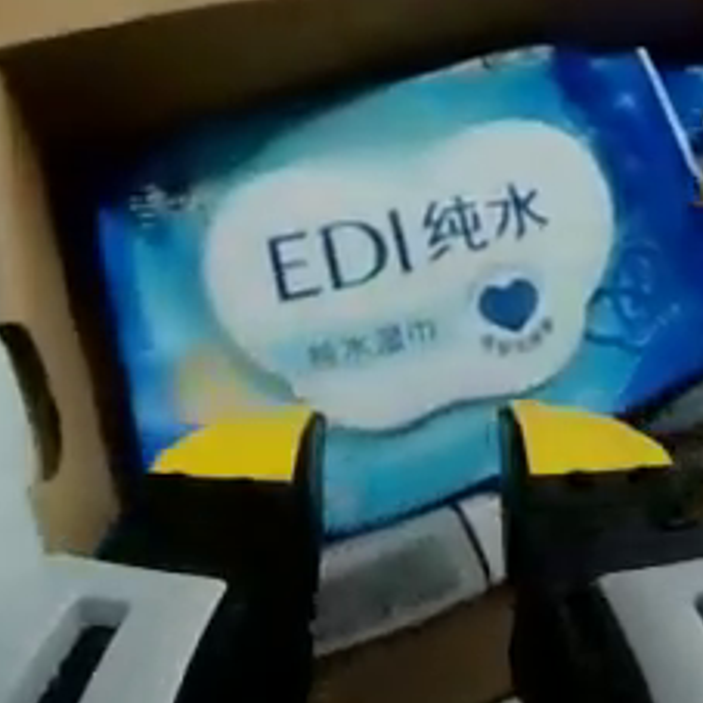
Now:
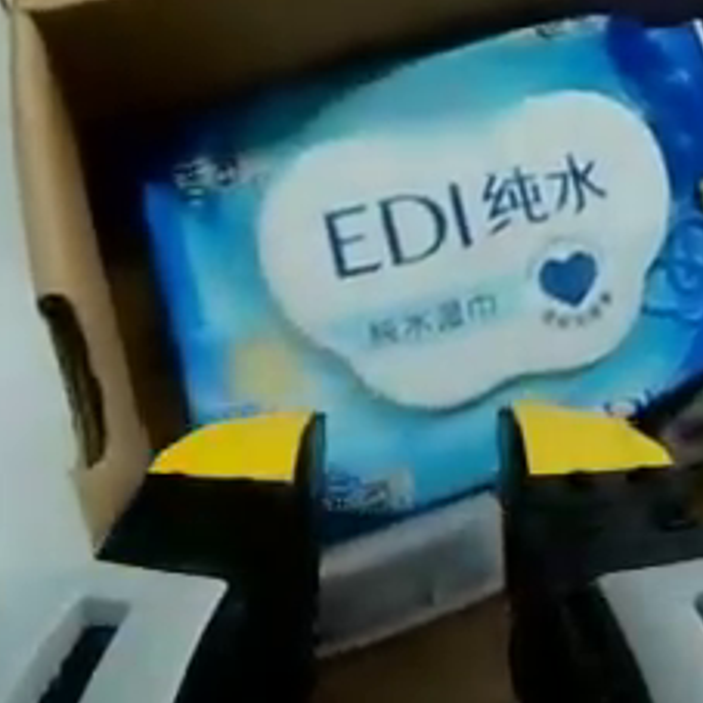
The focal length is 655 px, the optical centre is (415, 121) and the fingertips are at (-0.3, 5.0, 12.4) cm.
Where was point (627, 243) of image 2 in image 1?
[568, 270]
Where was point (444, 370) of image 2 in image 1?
[383, 393]
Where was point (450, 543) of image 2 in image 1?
[411, 556]
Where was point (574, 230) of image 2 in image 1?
[515, 258]
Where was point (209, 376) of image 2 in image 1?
[155, 396]
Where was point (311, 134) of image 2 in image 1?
[258, 164]
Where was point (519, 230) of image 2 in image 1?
[459, 256]
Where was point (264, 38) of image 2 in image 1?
[221, 68]
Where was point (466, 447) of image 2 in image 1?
[411, 467]
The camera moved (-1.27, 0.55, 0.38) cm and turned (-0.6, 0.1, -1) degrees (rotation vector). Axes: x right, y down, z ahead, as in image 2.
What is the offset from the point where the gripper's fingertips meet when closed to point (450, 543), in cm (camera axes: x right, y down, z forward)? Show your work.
Match in image 1: (411, 556)
Lens distortion: too large to triangulate
Estimated depth ~ 13.6 cm
Right of the camera ~ 0.9 cm
Down from the camera ~ 10.3 cm
From the fingertips = (right, down, depth) - fingertips = (0.9, 10.3, 13.6) - (-0.3, 5.0, 12.4) = (1.2, 5.3, 1.2) cm
If I closed now, would that point be between the fingertips? no
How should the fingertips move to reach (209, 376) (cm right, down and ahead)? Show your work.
Match in image 1: (155, 396)
Lens distortion: too large to triangulate
Estimated depth ~ 14.2 cm
Right of the camera ~ -4.9 cm
Down from the camera ~ 6.1 cm
From the fingertips = (right, down, depth) - fingertips = (-4.9, 6.1, 14.2) - (-0.3, 5.0, 12.4) = (-4.6, 1.1, 1.8) cm
If I closed now, would that point be between the fingertips? no
